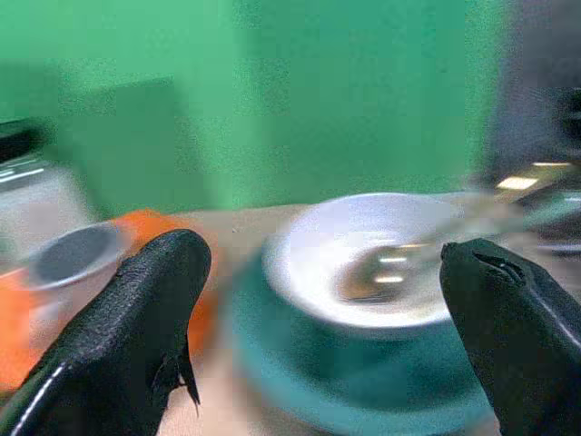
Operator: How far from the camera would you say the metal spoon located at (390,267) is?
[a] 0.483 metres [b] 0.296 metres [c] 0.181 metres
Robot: b
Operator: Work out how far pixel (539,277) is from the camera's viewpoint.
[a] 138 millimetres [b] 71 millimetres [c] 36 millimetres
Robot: b
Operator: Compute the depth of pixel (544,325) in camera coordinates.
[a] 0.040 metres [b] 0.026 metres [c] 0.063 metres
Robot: c
